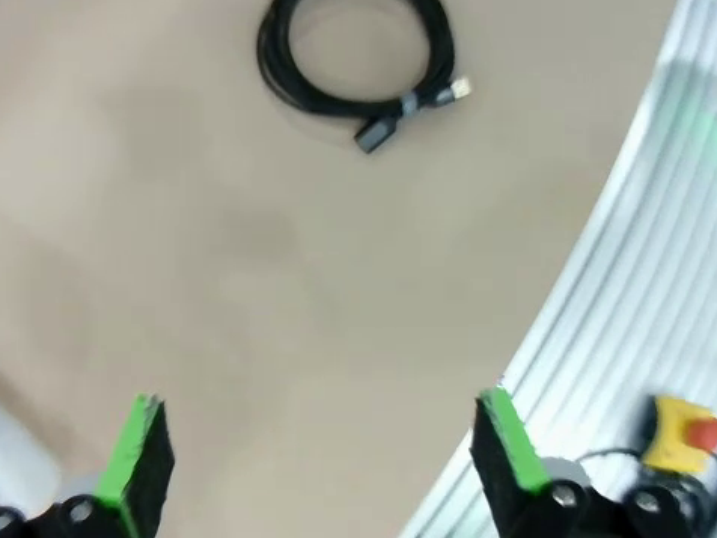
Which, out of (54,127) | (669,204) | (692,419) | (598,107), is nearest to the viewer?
(54,127)

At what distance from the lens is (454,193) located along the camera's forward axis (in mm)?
418

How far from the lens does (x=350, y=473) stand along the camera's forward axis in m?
0.409

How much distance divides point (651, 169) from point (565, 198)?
0.250 metres

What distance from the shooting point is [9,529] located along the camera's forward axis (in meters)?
0.083

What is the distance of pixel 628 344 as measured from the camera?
579 millimetres

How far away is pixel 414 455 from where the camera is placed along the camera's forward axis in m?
0.412

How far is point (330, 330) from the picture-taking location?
1.345 ft

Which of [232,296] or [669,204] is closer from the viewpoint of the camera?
[232,296]

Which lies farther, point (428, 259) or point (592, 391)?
point (592, 391)

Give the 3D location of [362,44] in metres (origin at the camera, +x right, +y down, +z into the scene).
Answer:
(0.005, -0.181, 0.417)

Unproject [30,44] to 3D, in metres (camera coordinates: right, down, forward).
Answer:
(-0.292, -0.203, 0.400)

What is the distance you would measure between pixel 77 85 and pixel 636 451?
0.704 metres

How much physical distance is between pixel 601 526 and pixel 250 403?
0.340 m

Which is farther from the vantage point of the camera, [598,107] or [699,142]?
[699,142]

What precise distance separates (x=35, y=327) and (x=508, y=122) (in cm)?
42.4

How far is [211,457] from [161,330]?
0.107 meters

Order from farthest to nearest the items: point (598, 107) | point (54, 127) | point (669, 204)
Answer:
1. point (669, 204)
2. point (598, 107)
3. point (54, 127)

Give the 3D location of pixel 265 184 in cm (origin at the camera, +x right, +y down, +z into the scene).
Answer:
(-7.0, -6.4, 40.9)

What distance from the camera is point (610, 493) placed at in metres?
0.575

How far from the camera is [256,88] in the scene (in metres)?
0.411

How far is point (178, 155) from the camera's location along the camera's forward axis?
15.98 inches

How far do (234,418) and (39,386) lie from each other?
0.170m
